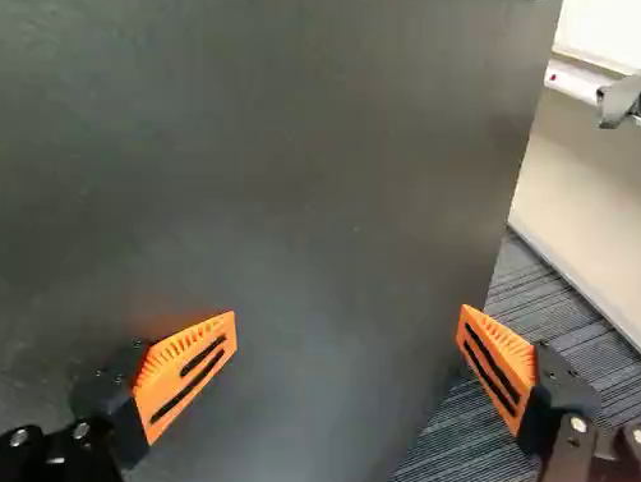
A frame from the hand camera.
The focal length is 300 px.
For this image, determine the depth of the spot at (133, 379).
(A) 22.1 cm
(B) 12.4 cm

(B) 12.4 cm

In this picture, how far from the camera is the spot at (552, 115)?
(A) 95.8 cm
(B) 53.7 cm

(A) 95.8 cm

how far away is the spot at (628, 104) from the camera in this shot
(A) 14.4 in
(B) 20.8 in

(B) 20.8 in

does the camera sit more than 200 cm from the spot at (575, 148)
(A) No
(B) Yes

(A) No

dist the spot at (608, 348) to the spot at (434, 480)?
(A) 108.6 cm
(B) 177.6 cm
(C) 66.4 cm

(C) 66.4 cm

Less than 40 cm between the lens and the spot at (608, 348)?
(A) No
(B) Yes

(A) No

